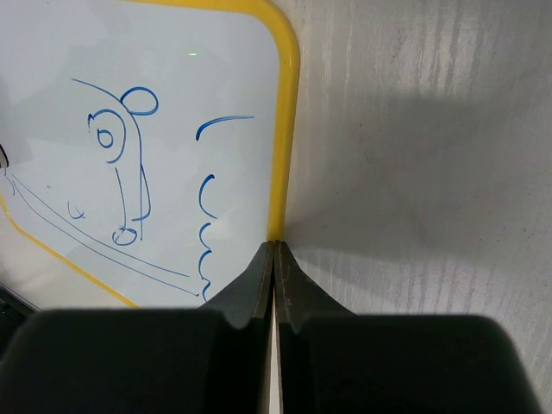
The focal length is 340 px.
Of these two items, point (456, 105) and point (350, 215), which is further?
point (350, 215)

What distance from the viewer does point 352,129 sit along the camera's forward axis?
0.375 ft

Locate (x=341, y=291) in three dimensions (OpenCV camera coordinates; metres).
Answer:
(0.028, 0.034, 0.145)

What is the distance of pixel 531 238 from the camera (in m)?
0.100

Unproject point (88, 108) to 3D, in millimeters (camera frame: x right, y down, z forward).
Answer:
(-101, -56, 179)

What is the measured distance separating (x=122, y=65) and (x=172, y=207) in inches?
2.79

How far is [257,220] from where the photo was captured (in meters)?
0.152

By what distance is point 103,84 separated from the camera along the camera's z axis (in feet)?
0.541

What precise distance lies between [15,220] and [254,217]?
0.914 feet

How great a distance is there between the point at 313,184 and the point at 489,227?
0.199ft

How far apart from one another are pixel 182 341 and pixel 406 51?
0.099 metres

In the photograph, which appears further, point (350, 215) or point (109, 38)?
point (109, 38)

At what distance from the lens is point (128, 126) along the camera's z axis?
0.169m

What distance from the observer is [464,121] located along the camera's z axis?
0.096 metres

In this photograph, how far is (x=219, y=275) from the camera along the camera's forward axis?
0.183 meters

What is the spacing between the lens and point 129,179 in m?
0.187

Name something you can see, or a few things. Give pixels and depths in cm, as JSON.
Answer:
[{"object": "doodles", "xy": [129, 173], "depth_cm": 18.4}]

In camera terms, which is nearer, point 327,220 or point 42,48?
point 327,220
